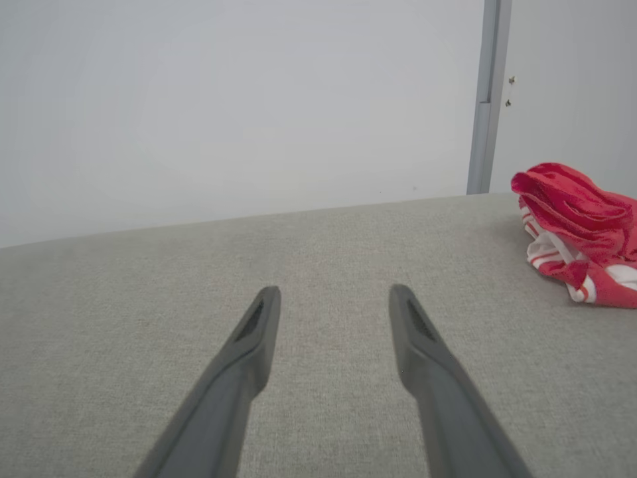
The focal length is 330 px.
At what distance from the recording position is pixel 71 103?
56.1 cm

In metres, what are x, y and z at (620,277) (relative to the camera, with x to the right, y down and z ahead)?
(0.230, 0.029, 0.237)

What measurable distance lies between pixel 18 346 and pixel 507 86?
79.4cm

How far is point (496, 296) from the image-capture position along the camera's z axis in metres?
0.264

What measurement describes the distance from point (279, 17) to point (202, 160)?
275 millimetres

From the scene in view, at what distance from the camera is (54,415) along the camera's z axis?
22.7 cm

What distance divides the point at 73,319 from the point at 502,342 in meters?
0.371

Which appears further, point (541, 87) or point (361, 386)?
point (541, 87)

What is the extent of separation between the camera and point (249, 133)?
592 millimetres

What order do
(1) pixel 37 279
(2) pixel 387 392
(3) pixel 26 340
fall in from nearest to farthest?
(2) pixel 387 392, (3) pixel 26 340, (1) pixel 37 279

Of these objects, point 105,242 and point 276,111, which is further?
point 276,111

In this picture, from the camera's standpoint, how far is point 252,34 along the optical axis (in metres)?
0.514

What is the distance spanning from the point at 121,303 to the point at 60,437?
0.416 feet

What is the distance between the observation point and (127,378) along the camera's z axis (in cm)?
24.3

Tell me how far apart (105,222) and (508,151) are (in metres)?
0.836

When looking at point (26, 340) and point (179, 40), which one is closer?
point (26, 340)

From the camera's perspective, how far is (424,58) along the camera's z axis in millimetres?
535

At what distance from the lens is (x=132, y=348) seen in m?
0.266

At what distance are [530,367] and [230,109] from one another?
21.97 inches

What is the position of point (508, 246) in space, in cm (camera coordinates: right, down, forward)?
(19.3, 0.8, 32.5)

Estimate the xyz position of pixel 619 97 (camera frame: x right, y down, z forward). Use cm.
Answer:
(59.0, -27.7, 60.1)

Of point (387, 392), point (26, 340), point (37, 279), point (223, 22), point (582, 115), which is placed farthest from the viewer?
point (582, 115)

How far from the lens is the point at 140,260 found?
1.276ft
